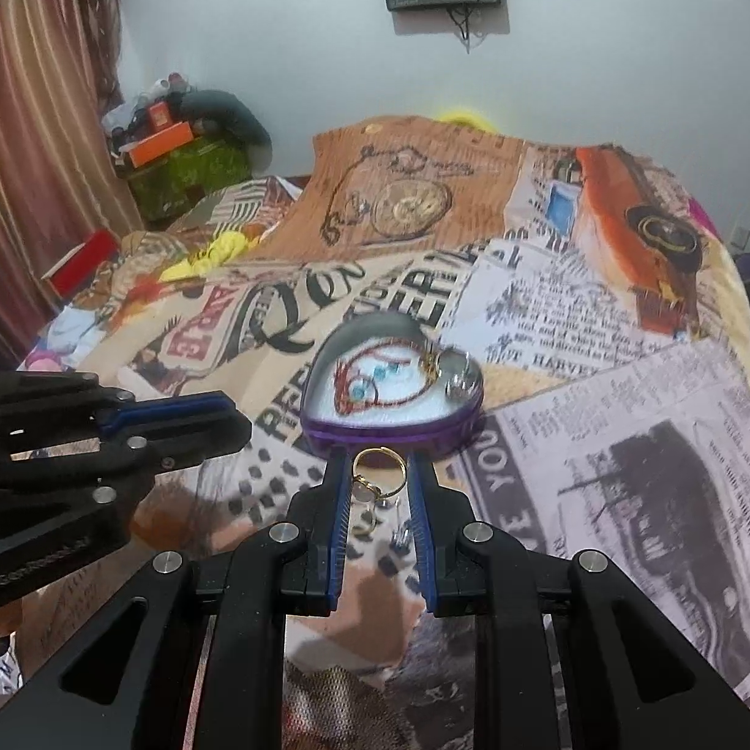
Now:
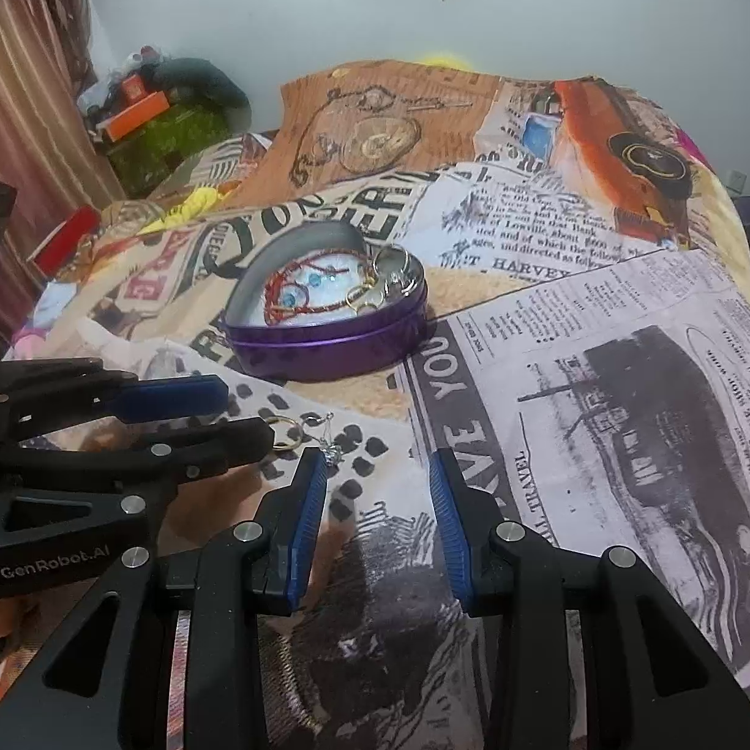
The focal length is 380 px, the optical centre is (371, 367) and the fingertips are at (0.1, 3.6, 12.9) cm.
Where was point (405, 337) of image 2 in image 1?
[462, 432]
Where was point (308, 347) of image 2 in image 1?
[381, 441]
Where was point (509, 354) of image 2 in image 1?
[549, 451]
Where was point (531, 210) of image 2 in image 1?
[565, 304]
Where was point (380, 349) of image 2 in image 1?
[440, 442]
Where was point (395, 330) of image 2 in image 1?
[456, 429]
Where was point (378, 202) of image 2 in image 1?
[425, 288]
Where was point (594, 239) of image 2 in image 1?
[620, 335]
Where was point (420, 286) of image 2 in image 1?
[479, 389]
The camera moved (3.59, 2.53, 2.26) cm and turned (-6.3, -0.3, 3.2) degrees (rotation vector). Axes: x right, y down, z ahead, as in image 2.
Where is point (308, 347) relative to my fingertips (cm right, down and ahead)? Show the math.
Match in image 1: (381, 441)
Lens distortion: small
With the camera's turn undone = (381, 441) rotated by (6.3, 0.3, -3.2) degrees = (386, 398)
Parallax in x = 386 − 308 = 78 px
Pixels from centre = 386 − 371 = 15 px
Depth = (focal length × move right − pixels from centre × move ahead) ÷ parallax = (380 × 3.59 − 15 × 2.26) ÷ 78 = (1364.2 − 33.9) ÷ 78 = 1330.3 ÷ 78 = 17.1 cm
Right of the camera = (x − centre x) × depth ÷ focal length = (308 − 371) × 17.1 ÷ 380 = -2.8 cm
Down from the camera = (y − centre y) × depth ÷ focal length = (347 − 367) × 17.1 ÷ 380 = -0.9 cm
Offset = (right, down, depth) − fingertips = (-2.8, -0.9, 17.1) − (0.1, 3.6, 12.9) = (-2.9, -4.5, 4.2) cm
Between the fingers? no
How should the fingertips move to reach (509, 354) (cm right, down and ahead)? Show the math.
Match in image 1: (549, 451)
Lens distortion: too large to triangulate
Estimated depth ≈ 16.9 cm
Right of the camera ≈ 6.4 cm
Down from the camera ≈ -0.6 cm
Offset = (right, down, depth) − fingertips = (6.4, -0.6, 16.9) − (0.1, 3.6, 12.9) = (6.3, -4.2, 4.0) cm
Between the fingers? no
